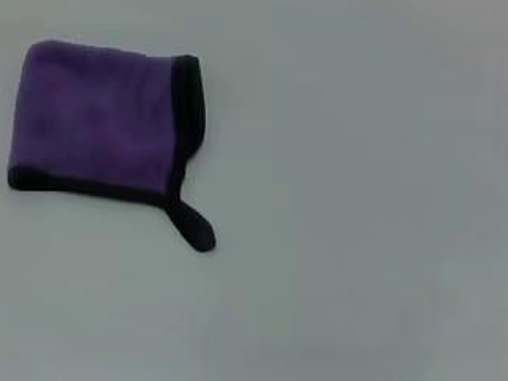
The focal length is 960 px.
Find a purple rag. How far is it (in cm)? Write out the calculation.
Pixel: (109, 124)
Edge pixels: (14, 133), (193, 153)
Span in the image = √((193 − 14)² + (153 − 133)²) = 180 px
True span ≈ 11.3 cm
Depth = focal length × true span ÷ span in the image = 960 × 11.3 ÷ 180 = 60.3 cm
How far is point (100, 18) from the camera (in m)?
0.68
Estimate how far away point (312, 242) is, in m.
0.58
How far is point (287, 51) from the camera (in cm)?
66.6
